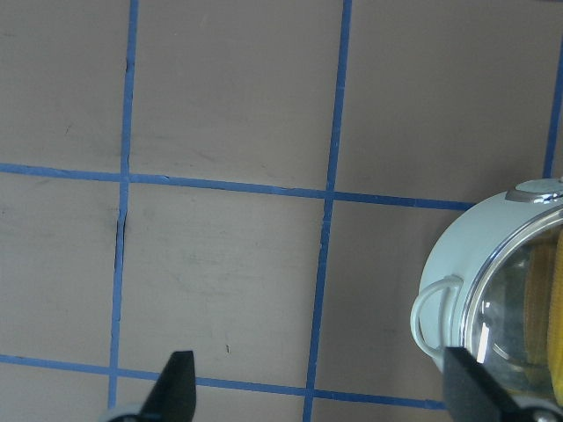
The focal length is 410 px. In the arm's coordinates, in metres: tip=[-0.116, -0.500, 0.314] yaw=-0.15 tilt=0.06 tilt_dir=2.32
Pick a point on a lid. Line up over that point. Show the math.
Lid: at (513, 334)
Going straight down, the gripper lands at: (307, 243)
Offset right in the picture ≈ 0.217 m
Offset up in the picture ≈ -0.093 m
Picture right, in the arm's axes = (cos(yaw), sin(yaw)) = (cos(-0.15), sin(-0.15)) = (0.989, -0.149)
Picture up, in the arm's axes = (-sin(yaw), cos(yaw)) = (0.149, 0.989)
Move = offset right * picture right + offset up * picture up = 0.217 * (0.989, -0.149) + (-0.093) * (0.149, 0.989) = (0.201, -0.124) m
Goal = tip + move = (-0.116, -0.500) + (0.201, -0.124) = (0.085, -0.624) m
Distance to move = sqrt(0.201^2 + (-0.124)^2) = 0.236 m
Lined up before moving (within 0.02 m)? 0.236 >= 0.02, so no
